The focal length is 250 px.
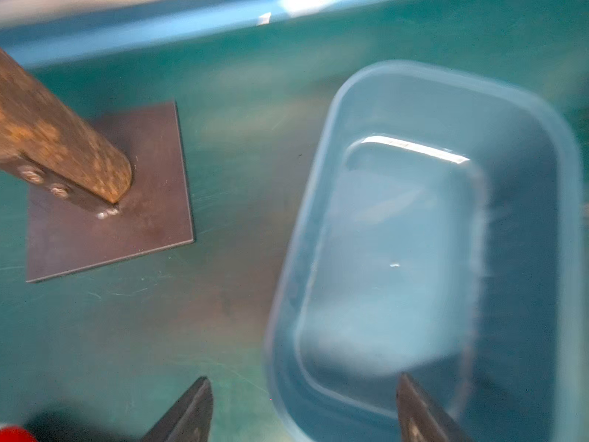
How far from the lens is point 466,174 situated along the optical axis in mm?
225

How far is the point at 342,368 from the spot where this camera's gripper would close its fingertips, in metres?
0.108

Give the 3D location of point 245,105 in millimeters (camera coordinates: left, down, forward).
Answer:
(48, -107, 254)

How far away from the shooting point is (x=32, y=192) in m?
0.230

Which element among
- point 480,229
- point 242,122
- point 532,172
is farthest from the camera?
point 242,122

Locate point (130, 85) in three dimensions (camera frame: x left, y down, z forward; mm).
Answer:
(166, -128, 264)

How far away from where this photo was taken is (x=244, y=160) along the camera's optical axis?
0.236 metres

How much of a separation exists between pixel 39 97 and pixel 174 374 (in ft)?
0.631

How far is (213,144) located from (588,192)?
347mm

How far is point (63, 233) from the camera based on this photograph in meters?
0.218

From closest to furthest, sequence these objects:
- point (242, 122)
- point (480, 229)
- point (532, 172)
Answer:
point (532, 172)
point (480, 229)
point (242, 122)

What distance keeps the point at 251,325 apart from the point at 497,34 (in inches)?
14.85

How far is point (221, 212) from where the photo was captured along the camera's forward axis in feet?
0.727

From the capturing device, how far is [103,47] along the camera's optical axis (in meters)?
0.272

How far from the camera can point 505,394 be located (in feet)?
0.498

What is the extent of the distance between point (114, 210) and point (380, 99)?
240 mm

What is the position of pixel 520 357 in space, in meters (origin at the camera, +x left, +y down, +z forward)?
(-0.146, 0.082, 0.149)

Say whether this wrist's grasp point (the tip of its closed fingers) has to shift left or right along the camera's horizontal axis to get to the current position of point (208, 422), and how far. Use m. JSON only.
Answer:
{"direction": "left", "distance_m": 0.034}

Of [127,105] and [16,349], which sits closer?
[16,349]

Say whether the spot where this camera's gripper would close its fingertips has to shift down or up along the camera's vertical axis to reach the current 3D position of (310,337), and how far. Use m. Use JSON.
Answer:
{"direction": "down", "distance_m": 0.031}

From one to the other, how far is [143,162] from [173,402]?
0.191m

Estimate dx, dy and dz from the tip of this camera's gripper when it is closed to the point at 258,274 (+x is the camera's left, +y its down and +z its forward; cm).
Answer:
(3.3, -1.3, 11.2)

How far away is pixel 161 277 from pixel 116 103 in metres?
0.175

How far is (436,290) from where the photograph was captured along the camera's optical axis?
7.71 inches

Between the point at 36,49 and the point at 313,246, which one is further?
the point at 36,49

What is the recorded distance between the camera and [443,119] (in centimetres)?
20.4
